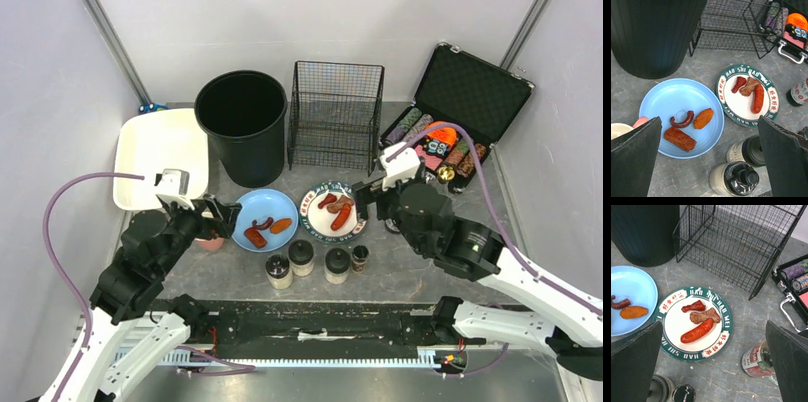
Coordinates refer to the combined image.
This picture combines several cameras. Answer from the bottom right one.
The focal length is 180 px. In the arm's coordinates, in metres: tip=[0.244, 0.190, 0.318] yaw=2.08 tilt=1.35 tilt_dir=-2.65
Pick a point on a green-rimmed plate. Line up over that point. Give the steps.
Green-rimmed plate: pixel (675, 324)
Going straight down, the gripper lands at: (704, 368)
Gap right in the picture ≈ -0.077 m
Gap up in the picture ≈ 0.107 m
Picture right, in the arm's axes = (cos(yaw), sin(yaw)) = (cos(2.08), sin(2.08)) = (-0.487, 0.873)
Picture up, in the arm's axes = (-sin(yaw), cos(yaw)) = (-0.873, -0.487)
Move = gap right · picture right + gap up · picture up = -0.077 · (-0.487, 0.873) + 0.107 · (-0.873, -0.487) = (-0.056, -0.119) m
Goal = tip + move = (0.244, 0.190) + (-0.056, -0.119) = (0.188, 0.071) m
Distance to move = √((-0.056)² + (-0.119)²) = 0.132 m
Lined up before the move (within 0.02 m)? 0.132 ≥ 0.02, so no
